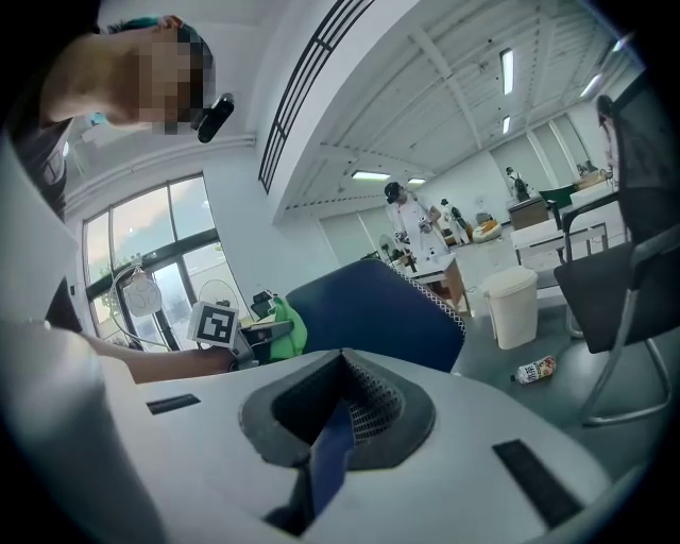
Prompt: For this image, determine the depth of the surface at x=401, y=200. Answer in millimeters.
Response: 1549 millimeters

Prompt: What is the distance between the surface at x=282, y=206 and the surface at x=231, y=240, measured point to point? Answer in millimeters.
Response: 1320 millimeters

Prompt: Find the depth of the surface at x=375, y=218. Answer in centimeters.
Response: 528.7 centimeters

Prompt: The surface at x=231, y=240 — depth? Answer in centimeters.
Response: 296.5 centimeters

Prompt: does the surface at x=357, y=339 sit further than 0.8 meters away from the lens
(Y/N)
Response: N

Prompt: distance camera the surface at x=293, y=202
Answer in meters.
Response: 3.475 meters

